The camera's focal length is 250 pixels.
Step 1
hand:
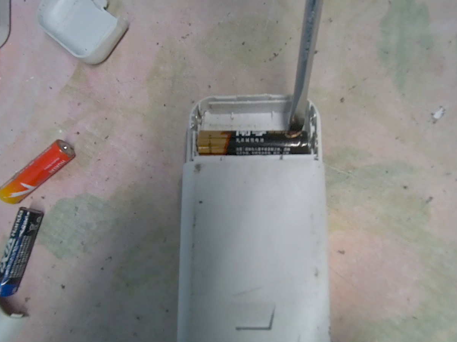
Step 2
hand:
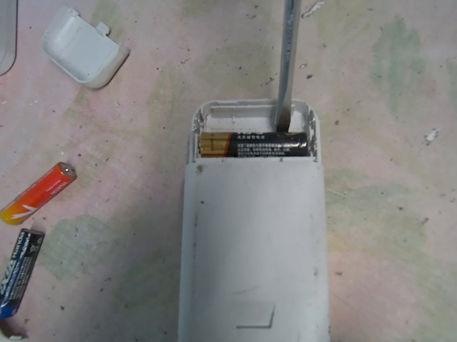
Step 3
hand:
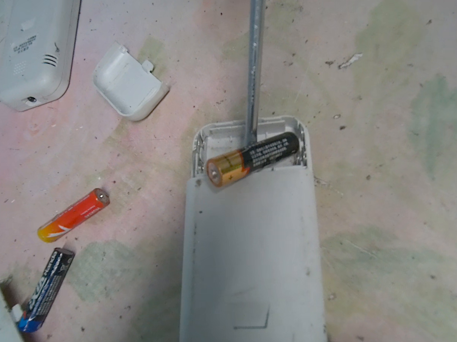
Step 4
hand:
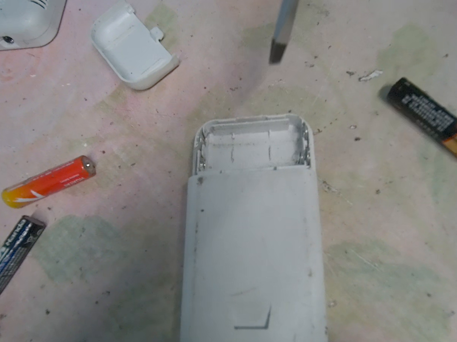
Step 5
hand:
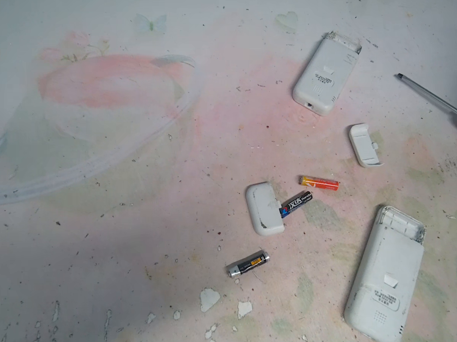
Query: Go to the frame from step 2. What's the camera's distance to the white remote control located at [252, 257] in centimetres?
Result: around 8.4 centimetres
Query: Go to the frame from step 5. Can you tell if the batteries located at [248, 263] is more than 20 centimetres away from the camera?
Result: yes
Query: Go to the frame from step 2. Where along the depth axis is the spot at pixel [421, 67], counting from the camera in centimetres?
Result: around 10.8 centimetres
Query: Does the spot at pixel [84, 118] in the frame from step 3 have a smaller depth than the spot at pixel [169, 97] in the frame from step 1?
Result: no
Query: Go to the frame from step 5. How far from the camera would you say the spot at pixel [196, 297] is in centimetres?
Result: around 23.6 centimetres
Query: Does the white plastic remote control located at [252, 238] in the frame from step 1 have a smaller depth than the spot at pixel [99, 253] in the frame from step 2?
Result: yes
